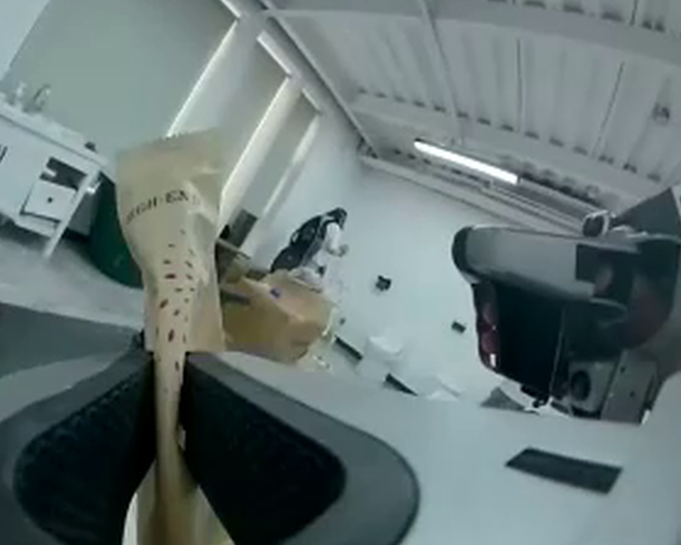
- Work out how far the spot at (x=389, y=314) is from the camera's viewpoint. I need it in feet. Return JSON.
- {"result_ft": 18.0}
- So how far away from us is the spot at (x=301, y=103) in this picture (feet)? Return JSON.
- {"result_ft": 14.0}
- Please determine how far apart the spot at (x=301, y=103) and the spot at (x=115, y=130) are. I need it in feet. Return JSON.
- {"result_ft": 8.1}
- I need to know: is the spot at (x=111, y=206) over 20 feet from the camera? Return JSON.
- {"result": false}
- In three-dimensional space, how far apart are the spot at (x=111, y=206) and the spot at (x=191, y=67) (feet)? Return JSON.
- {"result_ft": 5.0}
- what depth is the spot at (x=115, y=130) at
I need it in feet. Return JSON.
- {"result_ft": 8.0}
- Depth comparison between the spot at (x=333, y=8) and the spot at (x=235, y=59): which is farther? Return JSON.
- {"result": "spot at (x=235, y=59)"}
